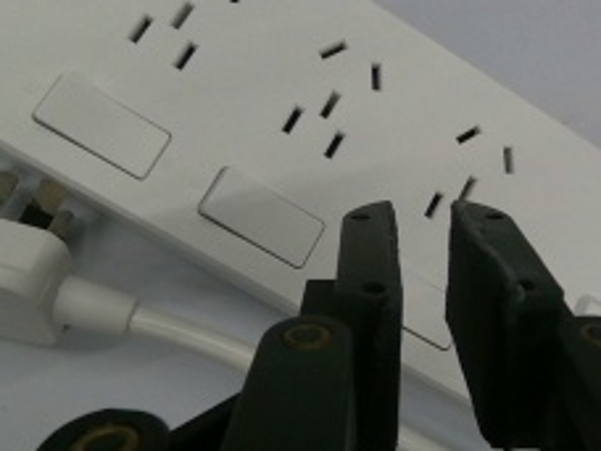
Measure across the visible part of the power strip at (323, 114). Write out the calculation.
Actual size ≈ 8.4 cm
Endpoints: (232, 278), (381, 11)
Size in the image = √((381 − 232)² + (278 − 11)²) = 306 px
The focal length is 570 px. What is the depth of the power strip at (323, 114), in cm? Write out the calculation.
Distance from the camera = focal length × actual size / size in the image = 570 × 8.4 / 306 = 15.6 cm
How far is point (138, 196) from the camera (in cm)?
13.9
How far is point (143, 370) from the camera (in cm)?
15.6
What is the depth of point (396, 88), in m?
0.159
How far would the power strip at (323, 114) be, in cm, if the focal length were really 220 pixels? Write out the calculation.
Distance from the camera = focal length × actual size / size in the image = 220 × 8.4 / 306 = 6.0 cm
